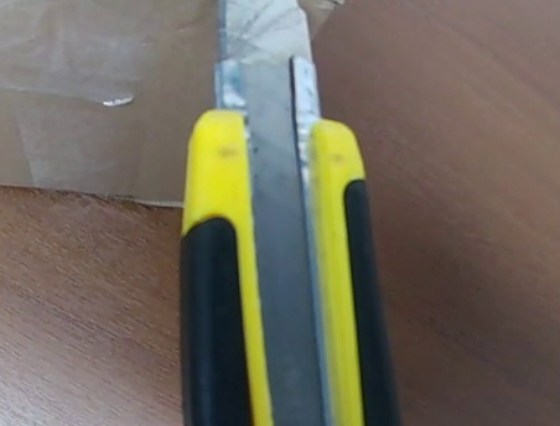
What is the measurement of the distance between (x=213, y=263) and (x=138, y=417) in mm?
180

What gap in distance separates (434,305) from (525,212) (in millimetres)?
94

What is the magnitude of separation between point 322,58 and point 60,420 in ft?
0.769

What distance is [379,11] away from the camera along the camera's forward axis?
31.3 cm

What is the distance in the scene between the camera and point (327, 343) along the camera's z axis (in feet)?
0.235

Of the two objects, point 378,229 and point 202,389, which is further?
point 378,229

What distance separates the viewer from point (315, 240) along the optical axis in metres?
0.077

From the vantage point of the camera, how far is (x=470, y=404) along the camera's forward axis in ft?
0.843

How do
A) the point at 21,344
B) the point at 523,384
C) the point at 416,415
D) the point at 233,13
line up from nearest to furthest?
the point at 233,13 < the point at 21,344 < the point at 416,415 < the point at 523,384

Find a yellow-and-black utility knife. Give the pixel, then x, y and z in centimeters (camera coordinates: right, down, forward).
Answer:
(270, 378), at (-0.1, 2.3, 7.0)

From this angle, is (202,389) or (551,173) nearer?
(202,389)

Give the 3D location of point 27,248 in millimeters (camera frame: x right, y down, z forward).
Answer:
(-119, 13, 225)

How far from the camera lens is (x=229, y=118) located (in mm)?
78

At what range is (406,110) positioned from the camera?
11.66 inches

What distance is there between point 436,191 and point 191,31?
20.5cm

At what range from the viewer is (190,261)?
6.9 cm

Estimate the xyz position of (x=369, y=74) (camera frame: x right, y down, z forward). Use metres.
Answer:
(0.051, -0.082, 0.296)

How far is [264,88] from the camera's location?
87 mm
